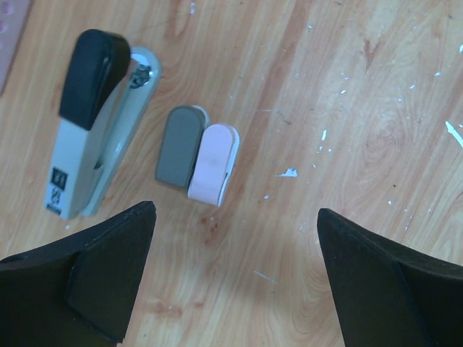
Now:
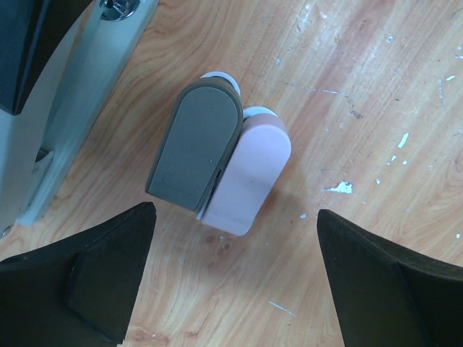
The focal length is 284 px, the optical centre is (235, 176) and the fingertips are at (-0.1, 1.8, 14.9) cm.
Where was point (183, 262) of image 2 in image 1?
[186, 240]
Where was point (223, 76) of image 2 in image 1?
[197, 108]
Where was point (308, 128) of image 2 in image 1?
[257, 135]
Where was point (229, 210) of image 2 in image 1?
[204, 182]
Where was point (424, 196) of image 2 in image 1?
[351, 173]
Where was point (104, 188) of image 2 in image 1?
[133, 189]
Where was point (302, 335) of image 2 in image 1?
[286, 302]
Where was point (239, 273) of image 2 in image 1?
[228, 247]
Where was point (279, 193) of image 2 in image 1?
[246, 181]
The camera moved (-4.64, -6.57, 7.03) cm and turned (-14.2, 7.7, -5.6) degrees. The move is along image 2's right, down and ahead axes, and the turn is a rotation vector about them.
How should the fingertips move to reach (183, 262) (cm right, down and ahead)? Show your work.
Match in image 1: (186, 240)
Lens distortion: small
Without the rotation = (186, 240) rotated by (14.2, -7.7, 5.6) degrees = (144, 162)
Disparity in y = 162 - 262 = -100 px
Pixels from centre = 162 - 176 = -14 px
Depth = (focal length * move down - pixels from centre * move ahead) / disparity = (284 * (-6.57) - (-14) * 7.03) / (-100) = (-1865.88 - (-98.42)) / (-100) = -1767.46 / (-100) = 17.7 cm
Right of the camera = (x - centre x) * depth / focal length = (183 - 235) * 17.7 / 284 = -3.2 cm
Down from the camera = (y - centre y) * depth / focal length = (262 - 176) * 17.7 / 284 = 5.4 cm
Offset = (right, down, depth) - fingertips = (-3.2, 5.4, 17.7) - (-0.1, 1.8, 14.9) = (-3.1, 3.6, 2.8) cm
Between the fingers? no
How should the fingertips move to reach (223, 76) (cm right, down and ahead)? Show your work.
Match in image 1: (197, 108)
Lens distortion: small
Without the rotation = (197, 108) rotated by (14.2, -7.7, 5.6) degrees = (163, 18)
Disparity in x = 163 - 223 = -60 px
Pixels from centre = 163 - 235 = -72 px
Depth = (focal length * move right - pixels from centre * move ahead) / disparity = (284 * (-4.64) - (-72) * 7.03) / (-60) = (-1317.76 - (-506.16)) / (-60) = -811.6 / (-60) = 13.5 cm
Right of the camera = (x - centre x) * depth / focal length = (223 - 235) * 13.5 / 284 = -0.6 cm
Down from the camera = (y - centre y) * depth / focal length = (76 - 176) * 13.5 / 284 = -4.8 cm
Offset = (right, down, depth) - fingertips = (-0.6, -4.8, 13.5) - (-0.1, 1.8, 14.9) = (-0.5, -6.6, -1.4) cm
Between the fingers? no
